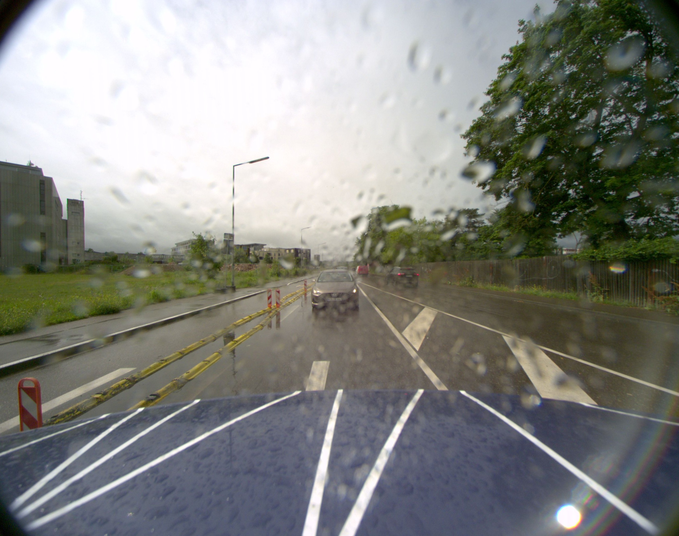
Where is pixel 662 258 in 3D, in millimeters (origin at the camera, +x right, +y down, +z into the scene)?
(11002, -408, 8162)

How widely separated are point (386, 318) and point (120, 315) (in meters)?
8.83

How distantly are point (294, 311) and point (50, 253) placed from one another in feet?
279

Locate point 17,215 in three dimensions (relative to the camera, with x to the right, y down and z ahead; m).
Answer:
(-74.23, -12.78, 54.80)

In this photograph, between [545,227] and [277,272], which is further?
[277,272]

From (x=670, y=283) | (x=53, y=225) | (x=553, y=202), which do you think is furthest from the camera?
(x=53, y=225)

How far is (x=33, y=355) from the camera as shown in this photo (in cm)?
452

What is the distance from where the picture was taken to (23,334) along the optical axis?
5473mm

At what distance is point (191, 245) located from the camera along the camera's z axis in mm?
24495

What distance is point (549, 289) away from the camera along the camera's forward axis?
12339mm

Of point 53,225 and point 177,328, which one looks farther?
point 53,225

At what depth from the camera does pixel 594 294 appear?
33.7 ft

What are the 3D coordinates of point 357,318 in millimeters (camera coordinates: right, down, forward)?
(543, 1546, 7655)

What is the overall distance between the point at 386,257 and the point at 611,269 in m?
23.6

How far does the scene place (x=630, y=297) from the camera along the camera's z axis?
9132 mm

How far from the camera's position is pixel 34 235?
185 feet

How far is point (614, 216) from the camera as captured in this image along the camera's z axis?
664 inches

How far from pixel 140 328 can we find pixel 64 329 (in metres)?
1.78

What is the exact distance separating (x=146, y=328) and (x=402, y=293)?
1251cm

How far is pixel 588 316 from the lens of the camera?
830 cm

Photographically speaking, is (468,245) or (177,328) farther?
(468,245)

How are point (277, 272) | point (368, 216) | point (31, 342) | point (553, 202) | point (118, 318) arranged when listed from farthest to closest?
point (368, 216) → point (277, 272) → point (553, 202) → point (118, 318) → point (31, 342)

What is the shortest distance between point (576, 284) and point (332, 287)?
11.5 m
